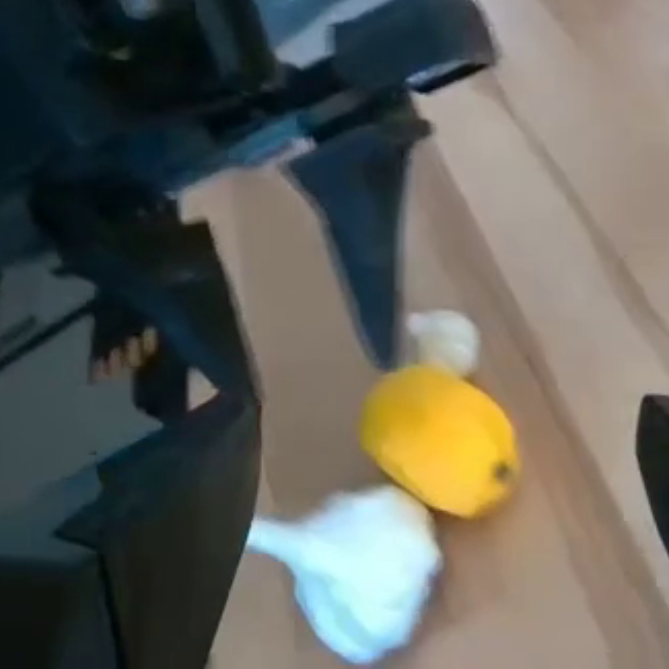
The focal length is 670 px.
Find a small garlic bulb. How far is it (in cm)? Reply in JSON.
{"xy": [445, 336], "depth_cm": 28.0}
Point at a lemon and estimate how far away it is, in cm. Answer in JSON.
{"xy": [437, 429], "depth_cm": 23.5}
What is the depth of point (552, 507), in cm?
24.4
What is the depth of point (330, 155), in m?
0.18
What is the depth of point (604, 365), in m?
0.26
